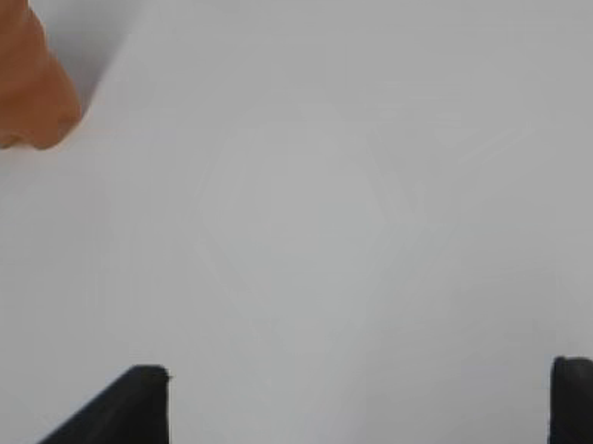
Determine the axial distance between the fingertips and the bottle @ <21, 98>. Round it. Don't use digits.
Thirty-four centimetres.

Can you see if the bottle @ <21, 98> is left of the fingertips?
Yep.

